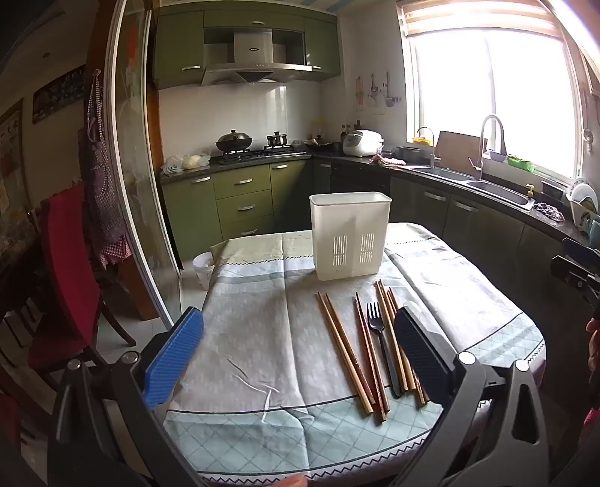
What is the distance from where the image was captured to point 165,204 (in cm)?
151.6

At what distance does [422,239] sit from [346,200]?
0.306 m

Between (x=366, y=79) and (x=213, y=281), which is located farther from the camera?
(x=366, y=79)

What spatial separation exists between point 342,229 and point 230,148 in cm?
169.5

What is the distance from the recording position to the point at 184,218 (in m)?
1.633

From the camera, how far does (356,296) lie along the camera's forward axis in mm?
401

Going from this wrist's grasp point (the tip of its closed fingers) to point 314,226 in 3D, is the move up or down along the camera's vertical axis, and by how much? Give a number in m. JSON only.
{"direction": "up", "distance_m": 0.069}

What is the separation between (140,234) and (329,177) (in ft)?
4.622

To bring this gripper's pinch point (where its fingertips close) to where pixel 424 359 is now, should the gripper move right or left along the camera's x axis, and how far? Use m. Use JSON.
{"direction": "right", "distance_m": 0.047}

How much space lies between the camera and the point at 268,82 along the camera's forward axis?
1.910m

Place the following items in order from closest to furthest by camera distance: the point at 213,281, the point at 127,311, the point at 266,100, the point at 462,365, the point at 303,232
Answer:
the point at 462,365, the point at 213,281, the point at 303,232, the point at 127,311, the point at 266,100

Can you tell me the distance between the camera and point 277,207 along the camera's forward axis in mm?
1974

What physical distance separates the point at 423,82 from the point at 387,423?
2113mm

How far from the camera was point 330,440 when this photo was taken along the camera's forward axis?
0.594 ft

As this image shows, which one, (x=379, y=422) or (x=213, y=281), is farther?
(x=213, y=281)

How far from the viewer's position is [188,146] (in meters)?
1.856

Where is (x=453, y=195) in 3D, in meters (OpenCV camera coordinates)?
(0.720, -0.233, 0.880)

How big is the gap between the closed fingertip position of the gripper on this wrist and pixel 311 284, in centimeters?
31.3

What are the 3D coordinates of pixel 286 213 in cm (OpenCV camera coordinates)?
(-10.2, -28.5, 204.3)

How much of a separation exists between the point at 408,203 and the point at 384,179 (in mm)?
216

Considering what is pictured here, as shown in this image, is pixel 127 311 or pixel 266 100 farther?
pixel 266 100

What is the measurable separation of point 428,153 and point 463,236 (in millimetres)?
871

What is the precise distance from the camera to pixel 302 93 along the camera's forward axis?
83.57 inches

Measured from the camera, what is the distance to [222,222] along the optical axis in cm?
180.4

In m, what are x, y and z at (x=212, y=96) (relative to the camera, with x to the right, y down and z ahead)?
(-0.814, -1.424, 1.750)

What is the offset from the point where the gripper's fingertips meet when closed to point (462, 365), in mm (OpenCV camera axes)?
(52, 3, -79)

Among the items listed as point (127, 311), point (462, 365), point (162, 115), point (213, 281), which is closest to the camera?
point (462, 365)
